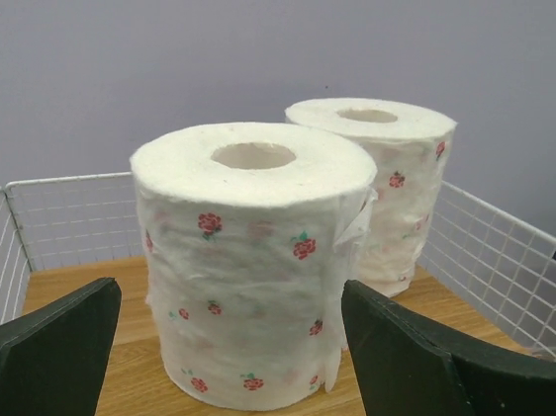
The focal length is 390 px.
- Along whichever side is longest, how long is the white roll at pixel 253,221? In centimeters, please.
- Roughly 15 cm at its longest.
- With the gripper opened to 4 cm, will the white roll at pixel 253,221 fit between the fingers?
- Nope
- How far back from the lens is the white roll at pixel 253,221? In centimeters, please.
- Looks like 14 cm.
